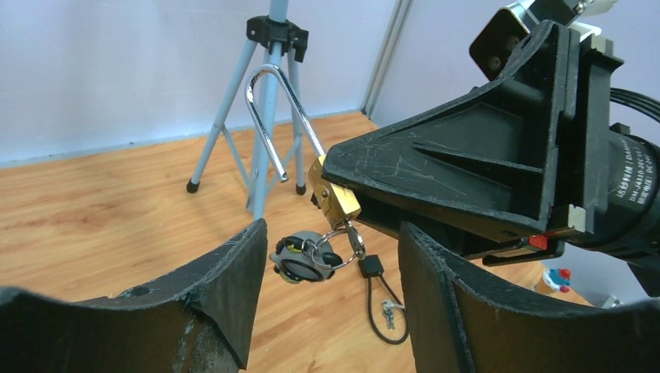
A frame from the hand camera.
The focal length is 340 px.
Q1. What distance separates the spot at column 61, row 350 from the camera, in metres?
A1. About 0.040 m from the camera.

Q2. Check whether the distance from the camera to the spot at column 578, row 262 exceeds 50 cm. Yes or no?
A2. Yes

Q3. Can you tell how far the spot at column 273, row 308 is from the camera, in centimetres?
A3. I'd estimate 45.9 cm.

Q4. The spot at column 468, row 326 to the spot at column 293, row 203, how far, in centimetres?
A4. About 56.0 cm apart.

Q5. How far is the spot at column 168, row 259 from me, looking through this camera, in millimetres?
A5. Somewhere near 474 mm.

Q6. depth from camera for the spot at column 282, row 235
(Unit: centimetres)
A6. I'd say 56.0 cm.

